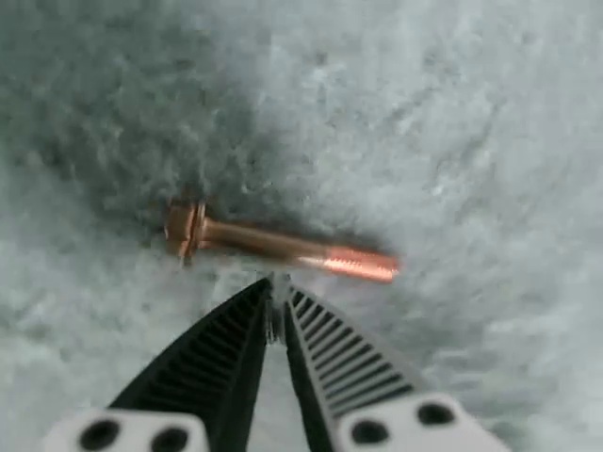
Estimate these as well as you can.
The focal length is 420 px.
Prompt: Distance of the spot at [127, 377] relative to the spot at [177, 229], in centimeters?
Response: About 5 centimeters apart.

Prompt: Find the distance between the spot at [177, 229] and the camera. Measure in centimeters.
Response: 13 centimeters.

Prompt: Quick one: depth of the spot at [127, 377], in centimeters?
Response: About 13 centimeters from the camera.

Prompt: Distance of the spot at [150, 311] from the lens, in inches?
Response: Approximately 5 inches.

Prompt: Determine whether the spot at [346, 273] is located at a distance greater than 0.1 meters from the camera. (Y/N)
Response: Y

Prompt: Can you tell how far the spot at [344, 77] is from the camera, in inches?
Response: About 5 inches.

